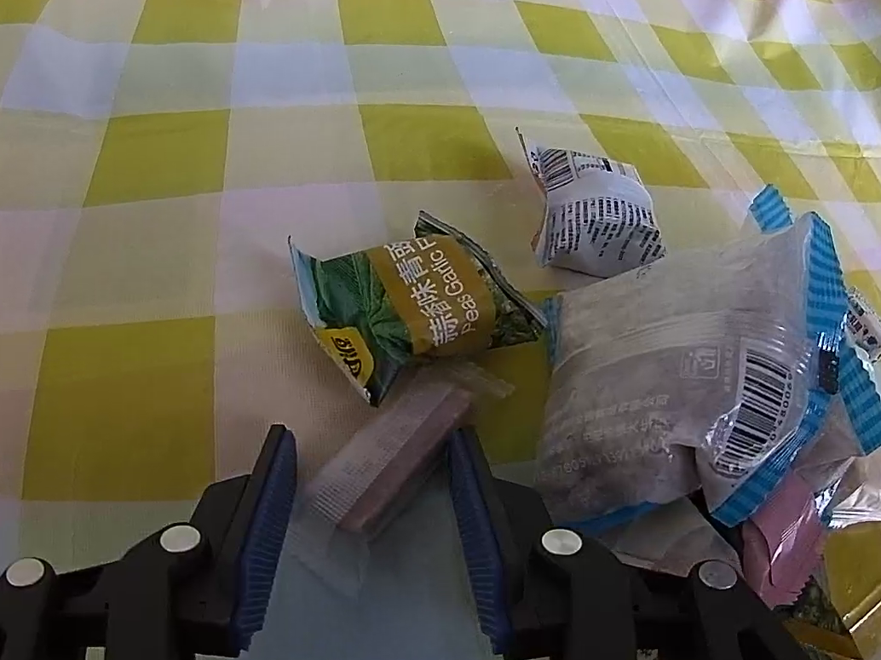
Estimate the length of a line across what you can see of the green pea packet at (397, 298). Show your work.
Actual size ≈ 5.3 cm
Edges: (314, 332), (492, 260)
Size in pixels = √((492 − 314)² + (332 − 260)²) = 192 px
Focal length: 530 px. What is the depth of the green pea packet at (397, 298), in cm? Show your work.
Depth = focal length × actual size ÷ size in pixels = 530 × 5.3 ÷ 192 = 14.6 cm
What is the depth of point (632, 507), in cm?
9.3
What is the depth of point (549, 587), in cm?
6.8
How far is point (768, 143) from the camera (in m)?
0.26
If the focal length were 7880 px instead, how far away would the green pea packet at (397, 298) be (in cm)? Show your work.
Depth = focal length × actual size ÷ size in pixels = 7880 × 5.3 ÷ 192 = 217.5 cm
